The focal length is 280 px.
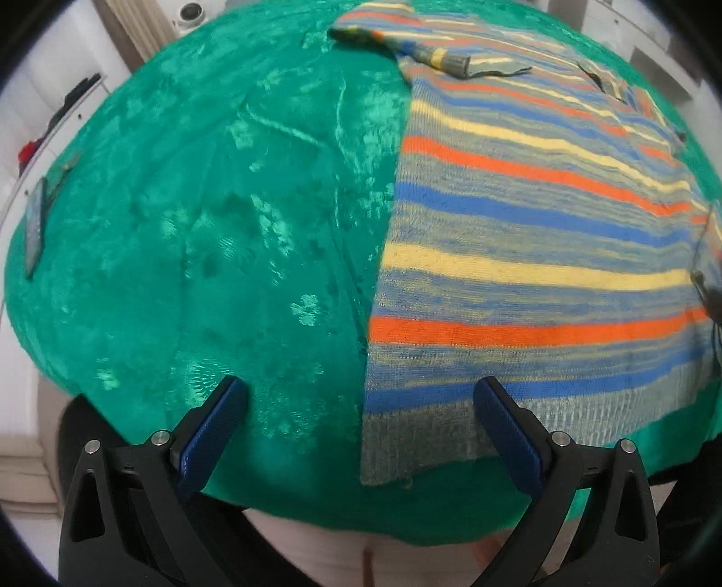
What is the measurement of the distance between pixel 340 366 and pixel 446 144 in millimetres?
97

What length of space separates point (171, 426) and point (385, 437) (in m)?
0.089

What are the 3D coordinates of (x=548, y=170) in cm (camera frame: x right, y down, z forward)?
(8.7, -5.7, 9.5)

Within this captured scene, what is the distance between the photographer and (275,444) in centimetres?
8.6

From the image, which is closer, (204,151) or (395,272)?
(395,272)

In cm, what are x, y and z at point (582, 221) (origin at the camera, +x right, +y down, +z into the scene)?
(9.5, -3.2, 8.6)

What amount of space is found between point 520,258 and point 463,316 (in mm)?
31

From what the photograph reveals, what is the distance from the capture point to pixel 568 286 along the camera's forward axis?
3.19 inches

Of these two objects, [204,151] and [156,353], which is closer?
[156,353]

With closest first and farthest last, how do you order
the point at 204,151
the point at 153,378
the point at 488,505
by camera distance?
the point at 488,505 < the point at 153,378 < the point at 204,151

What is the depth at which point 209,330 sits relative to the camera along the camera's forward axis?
9.6cm

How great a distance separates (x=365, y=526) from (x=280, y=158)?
159 millimetres

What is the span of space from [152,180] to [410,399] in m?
0.179

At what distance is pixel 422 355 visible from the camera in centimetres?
8.5

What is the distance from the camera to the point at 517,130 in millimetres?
104

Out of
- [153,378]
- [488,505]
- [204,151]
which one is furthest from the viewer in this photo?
[204,151]

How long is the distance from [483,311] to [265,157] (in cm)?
11.3

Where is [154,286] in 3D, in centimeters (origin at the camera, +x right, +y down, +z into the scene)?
(-9.2, -0.5, 10.2)

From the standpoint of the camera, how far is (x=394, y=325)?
0.086m

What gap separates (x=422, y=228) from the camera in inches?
3.64

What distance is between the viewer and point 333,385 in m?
0.087

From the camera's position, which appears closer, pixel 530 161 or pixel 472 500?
pixel 472 500

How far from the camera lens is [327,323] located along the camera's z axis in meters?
0.090
